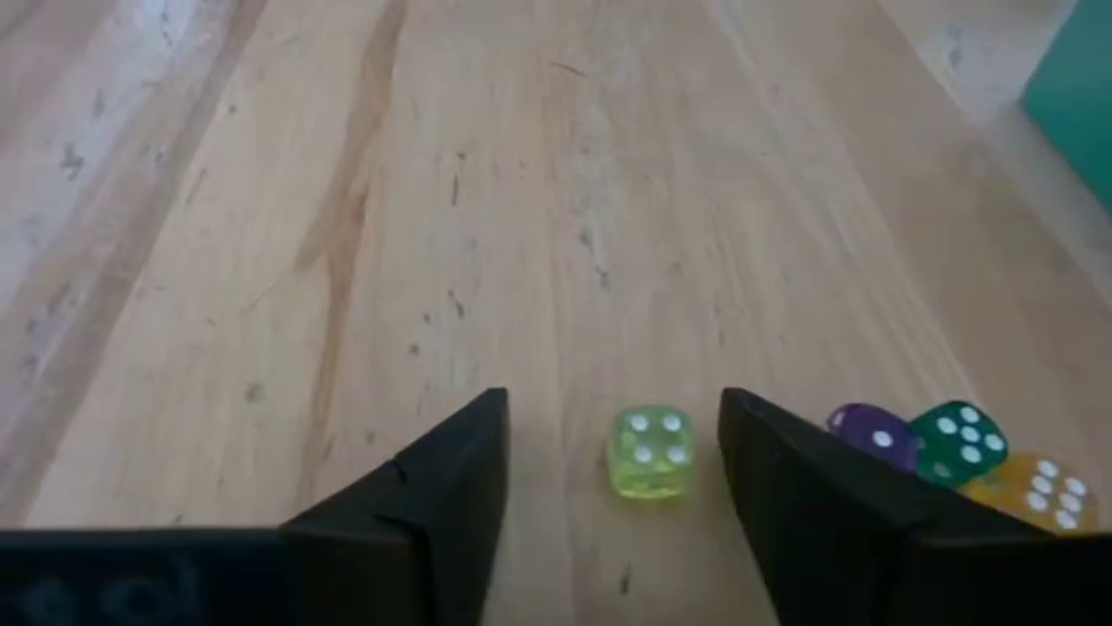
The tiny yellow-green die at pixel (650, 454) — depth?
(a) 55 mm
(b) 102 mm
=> (b) 102 mm
